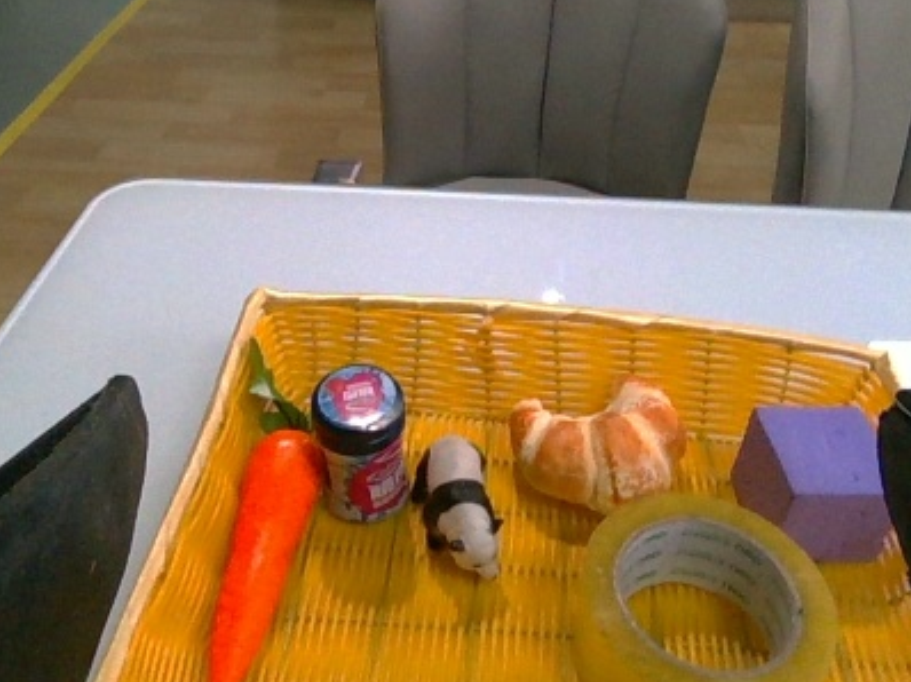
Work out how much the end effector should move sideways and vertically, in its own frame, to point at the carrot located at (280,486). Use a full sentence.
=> The in-plane displacement from the gripper axis to the carrot located at (280,486) amounts to 8.0 cm to the left and 28.1 cm down.
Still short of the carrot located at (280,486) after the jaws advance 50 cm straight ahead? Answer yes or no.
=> no
